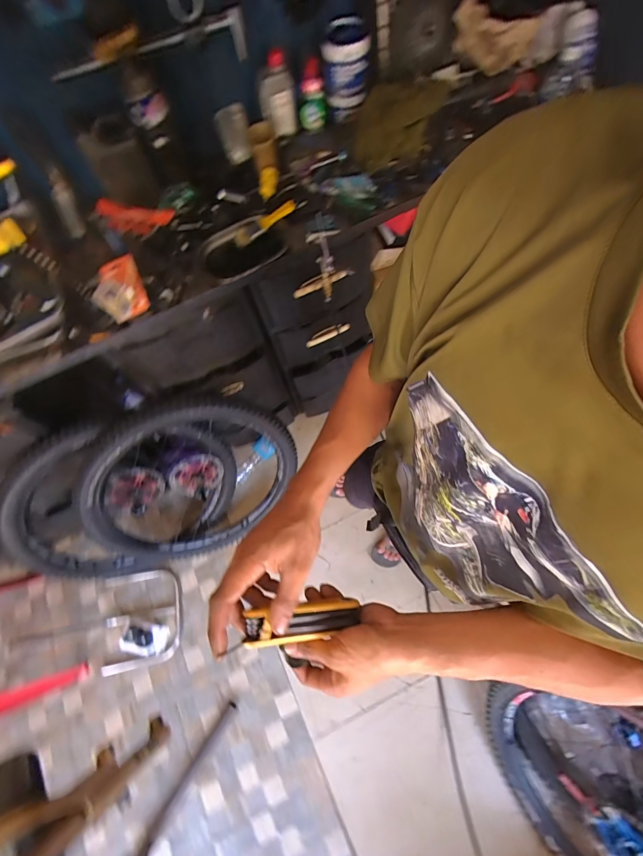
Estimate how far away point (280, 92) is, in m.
0.799
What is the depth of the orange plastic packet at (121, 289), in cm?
74.5
